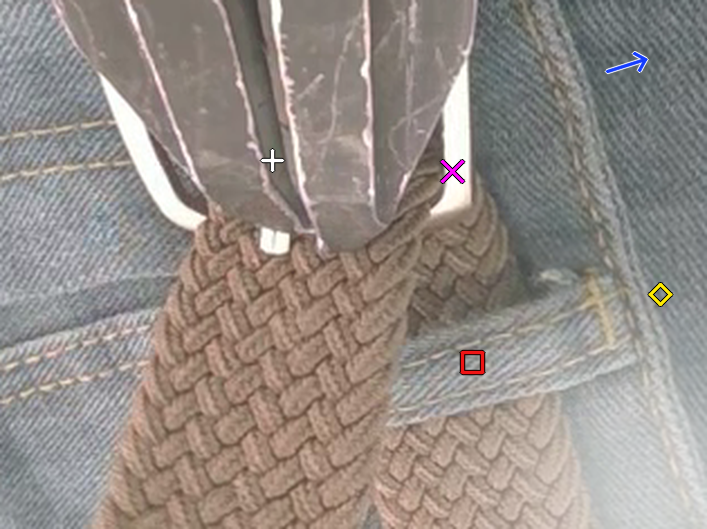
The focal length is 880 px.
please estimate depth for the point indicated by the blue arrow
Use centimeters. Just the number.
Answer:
10.7
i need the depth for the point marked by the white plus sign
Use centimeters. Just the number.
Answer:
7.8
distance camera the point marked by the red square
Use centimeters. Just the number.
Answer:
11.0
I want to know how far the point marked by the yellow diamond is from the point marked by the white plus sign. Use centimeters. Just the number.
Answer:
6.2
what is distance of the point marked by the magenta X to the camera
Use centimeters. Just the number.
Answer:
10.1
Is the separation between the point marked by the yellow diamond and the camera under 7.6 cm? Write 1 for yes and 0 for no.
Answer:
0
